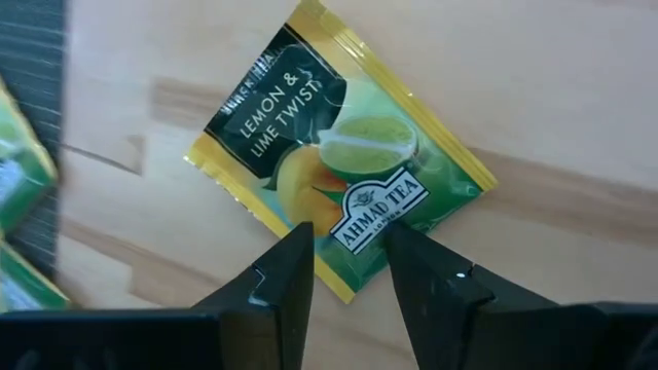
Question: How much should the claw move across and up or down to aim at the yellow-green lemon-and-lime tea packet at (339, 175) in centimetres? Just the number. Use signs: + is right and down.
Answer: -1, -2

